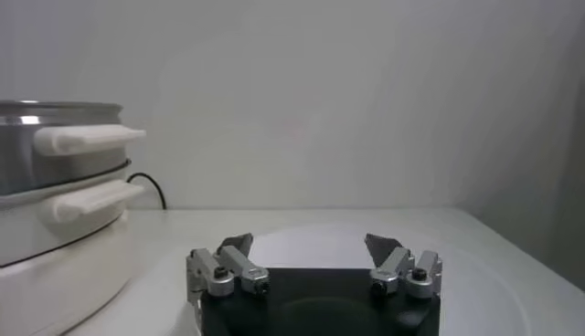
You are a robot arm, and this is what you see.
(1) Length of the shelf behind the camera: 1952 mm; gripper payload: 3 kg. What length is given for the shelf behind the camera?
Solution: The shelf's length is given as 1952 mm.
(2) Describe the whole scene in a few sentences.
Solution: A black gripper with grey metal jaws is at the bottom of the view, above a white surface with pale walls behind it. On the left is a rounded, layered appliance in white and silver that looks like a food steamer, with white handles sticking out and a black cord behind it. The rest of the surface looks mostly empty.
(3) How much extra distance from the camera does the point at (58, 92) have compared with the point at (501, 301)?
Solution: Around 0.355 m deeper.
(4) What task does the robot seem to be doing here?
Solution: It may be getting ready to work with the layered appliance, but the photo doesn't make the task clear.
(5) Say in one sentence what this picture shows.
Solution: A robot gripper with metal finger linkages reaches over a white surface, with a stacked white and silver appliance with white handles on the left.
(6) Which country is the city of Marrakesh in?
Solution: Morocco
